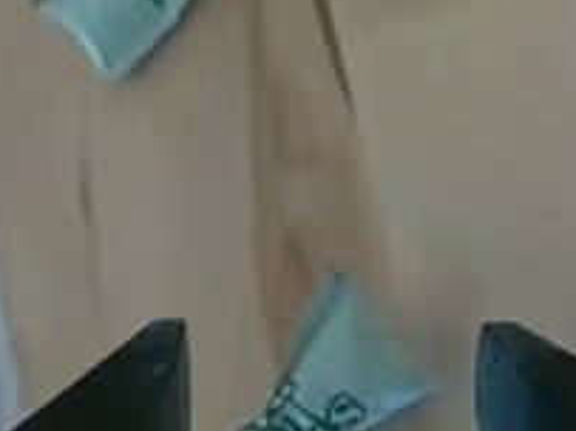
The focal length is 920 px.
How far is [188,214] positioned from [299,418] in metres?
0.05

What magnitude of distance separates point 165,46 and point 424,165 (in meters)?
0.06

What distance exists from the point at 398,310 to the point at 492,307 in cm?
1.5

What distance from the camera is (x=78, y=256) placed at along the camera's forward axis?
0.18m

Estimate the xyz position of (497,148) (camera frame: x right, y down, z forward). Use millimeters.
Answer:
(34, -11, 151)

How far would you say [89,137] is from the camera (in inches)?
7.16

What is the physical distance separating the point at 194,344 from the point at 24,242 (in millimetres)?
44

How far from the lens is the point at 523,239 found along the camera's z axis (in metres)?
0.15

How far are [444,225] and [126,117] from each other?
0.220ft

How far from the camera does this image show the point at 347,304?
5.50 inches

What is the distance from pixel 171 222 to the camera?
17.1cm

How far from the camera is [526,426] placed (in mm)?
91

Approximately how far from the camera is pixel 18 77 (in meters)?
0.19

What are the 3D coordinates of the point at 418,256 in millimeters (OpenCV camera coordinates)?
(21, 7, 152)

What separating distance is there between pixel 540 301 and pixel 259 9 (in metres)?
0.07

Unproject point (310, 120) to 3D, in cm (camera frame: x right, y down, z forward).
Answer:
(0.4, -1.7, 16.5)

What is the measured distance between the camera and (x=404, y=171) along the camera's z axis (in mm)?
156

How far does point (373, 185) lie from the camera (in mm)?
158
